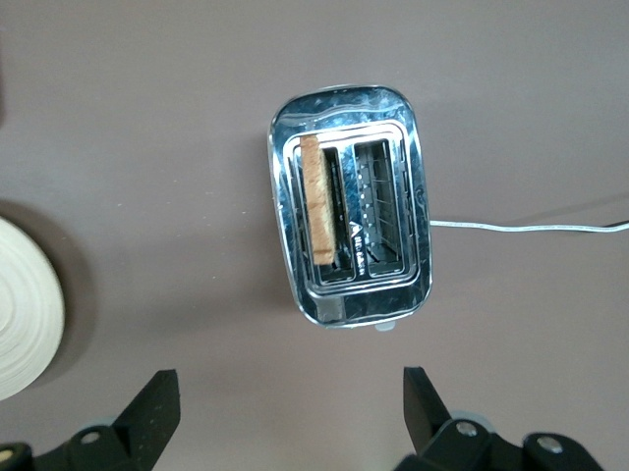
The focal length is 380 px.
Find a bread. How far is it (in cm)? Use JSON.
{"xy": [317, 212], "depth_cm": 34.0}
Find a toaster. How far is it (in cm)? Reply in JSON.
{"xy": [349, 293], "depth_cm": 40.4}
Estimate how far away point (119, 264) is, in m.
0.567
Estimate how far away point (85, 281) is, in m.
0.570
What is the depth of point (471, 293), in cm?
59.0
